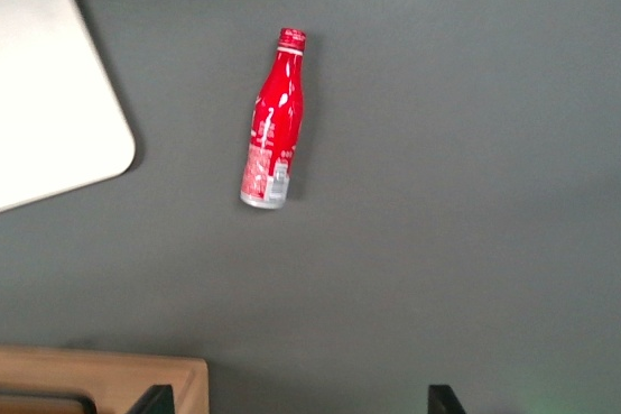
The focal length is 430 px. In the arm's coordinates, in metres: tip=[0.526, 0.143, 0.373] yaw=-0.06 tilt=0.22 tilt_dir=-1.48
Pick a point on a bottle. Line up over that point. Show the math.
Bottle: pixel (279, 101)
Going straight down, the gripper lands at: (305, 182)
Gap right in the image ≈ -0.023 m
Gap up in the image ≈ 0.093 m
Image right, in the arm's axes = (cos(yaw), sin(yaw)) = (cos(-0.06), sin(-0.06)) = (0.998, -0.060)
Image up, in the arm's axes = (-sin(yaw), cos(yaw)) = (0.060, 0.998)
Move = gap right · image right + gap up · image up = -0.023 · (0.998, -0.060) + 0.093 · (0.060, 0.998) = (-0.017, 0.094) m
Goal = tip + move = (0.526, 0.143) + (-0.017, 0.094) = (0.509, 0.237) m
Distance to move = √((-0.017)² + 0.094²) = 0.096 m
Lined up before moving (within 0.02 m)? 0.096 ≥ 0.02, so no
